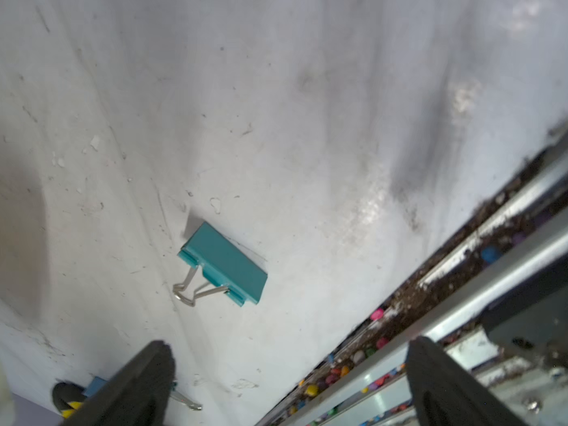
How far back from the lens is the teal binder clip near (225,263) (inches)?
approximately 6.2 inches
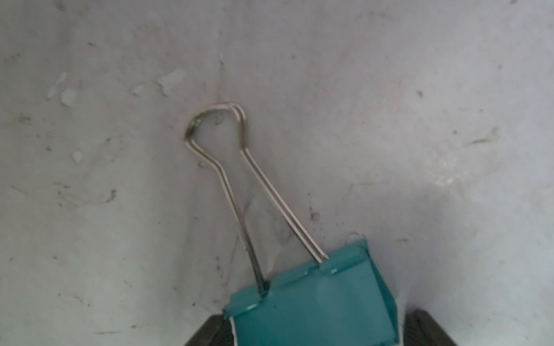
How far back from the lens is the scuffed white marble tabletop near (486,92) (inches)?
approximately 2.7 inches
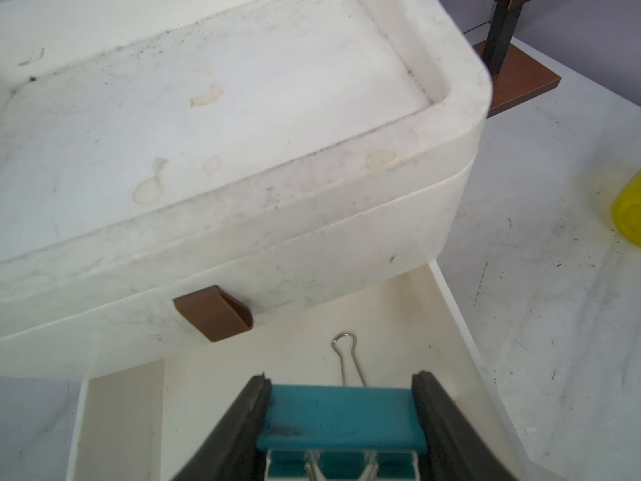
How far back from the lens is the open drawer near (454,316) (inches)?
approximately 6.0 inches
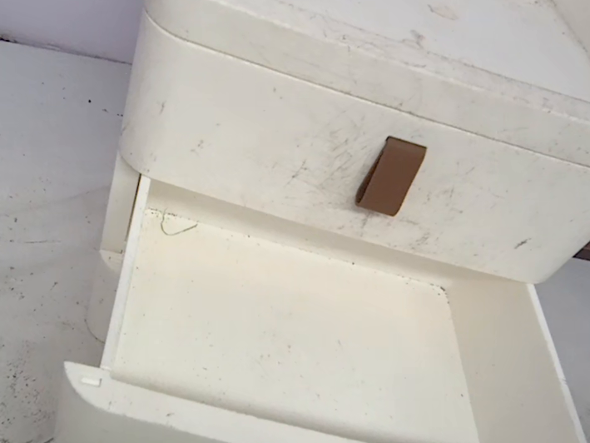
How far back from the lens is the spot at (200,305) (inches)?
approximately 13.4 inches
